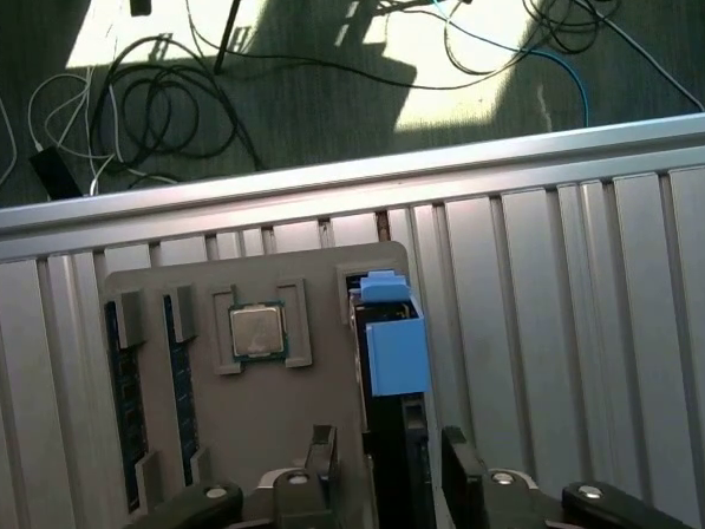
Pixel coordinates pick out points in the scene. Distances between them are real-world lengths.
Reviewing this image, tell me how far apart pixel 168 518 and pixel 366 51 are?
120.7 cm

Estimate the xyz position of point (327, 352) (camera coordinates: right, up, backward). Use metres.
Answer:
(-0.017, -0.059, -0.316)

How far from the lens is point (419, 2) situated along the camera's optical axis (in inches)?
45.08

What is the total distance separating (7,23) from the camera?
118.4 cm

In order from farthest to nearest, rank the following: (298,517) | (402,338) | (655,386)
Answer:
(655,386)
(402,338)
(298,517)

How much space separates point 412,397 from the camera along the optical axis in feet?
0.554

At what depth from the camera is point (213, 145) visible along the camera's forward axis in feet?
3.815

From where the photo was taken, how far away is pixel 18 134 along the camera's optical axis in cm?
118.3

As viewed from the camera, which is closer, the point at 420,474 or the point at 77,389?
the point at 420,474

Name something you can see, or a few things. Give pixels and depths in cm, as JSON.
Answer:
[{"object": "ribbed desk", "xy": [598, 332], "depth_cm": 32.3}, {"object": "disk", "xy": [397, 354], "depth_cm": 16.5}, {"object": "processor chip", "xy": [258, 332], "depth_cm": 30.6}, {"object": "grey holder", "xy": [256, 419], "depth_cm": 31.9}]

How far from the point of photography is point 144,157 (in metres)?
1.169

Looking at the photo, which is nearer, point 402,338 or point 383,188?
point 402,338

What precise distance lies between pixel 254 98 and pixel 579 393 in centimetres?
105.4

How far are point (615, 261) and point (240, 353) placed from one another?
266 mm

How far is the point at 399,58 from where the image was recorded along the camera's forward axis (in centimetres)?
114.9

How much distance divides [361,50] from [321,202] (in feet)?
3.150

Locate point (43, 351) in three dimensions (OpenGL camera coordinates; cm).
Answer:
(-21.6, -6.0, -32.6)

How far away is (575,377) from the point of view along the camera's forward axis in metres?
0.323
